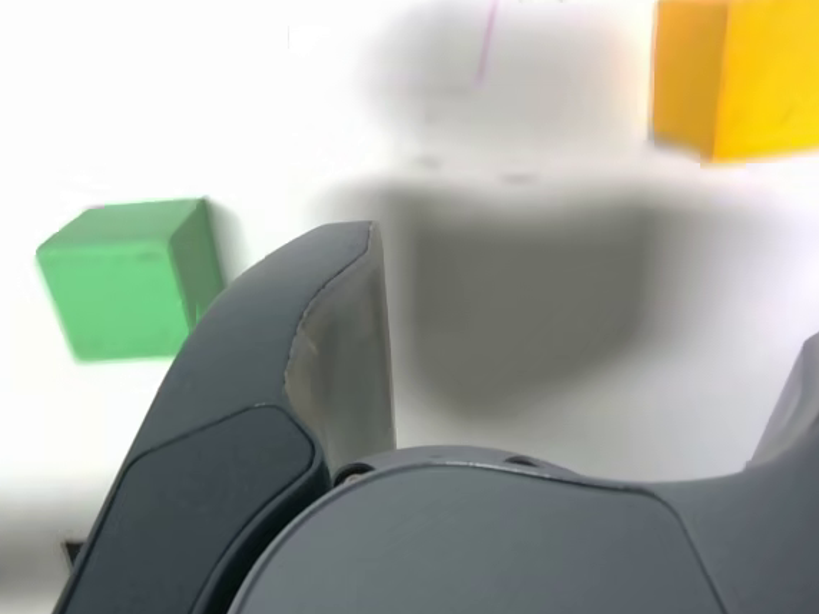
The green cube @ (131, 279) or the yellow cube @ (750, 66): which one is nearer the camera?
the yellow cube
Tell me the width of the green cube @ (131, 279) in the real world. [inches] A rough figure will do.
2 in
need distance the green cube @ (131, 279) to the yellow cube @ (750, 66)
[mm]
173 mm
